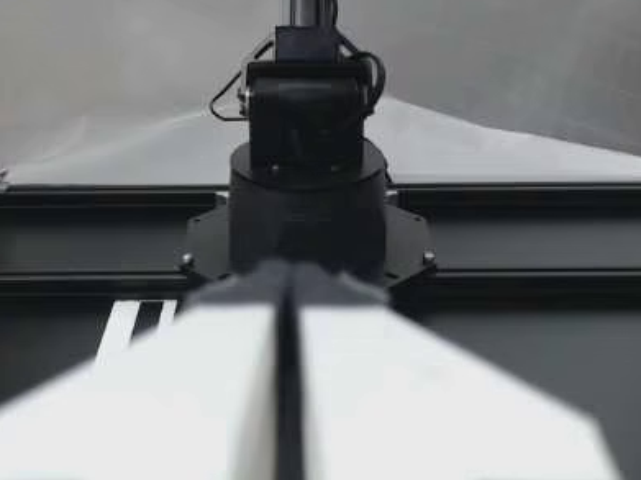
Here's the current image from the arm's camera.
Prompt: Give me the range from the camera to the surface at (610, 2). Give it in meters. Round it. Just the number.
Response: 1.00

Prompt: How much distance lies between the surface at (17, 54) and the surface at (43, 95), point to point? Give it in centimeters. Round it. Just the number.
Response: 5

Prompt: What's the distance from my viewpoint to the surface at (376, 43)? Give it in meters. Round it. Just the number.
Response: 1.06

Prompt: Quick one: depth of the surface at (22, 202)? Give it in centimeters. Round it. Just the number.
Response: 90

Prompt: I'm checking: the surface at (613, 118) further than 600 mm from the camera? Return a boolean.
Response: true

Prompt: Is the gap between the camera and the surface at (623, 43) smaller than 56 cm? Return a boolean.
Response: false

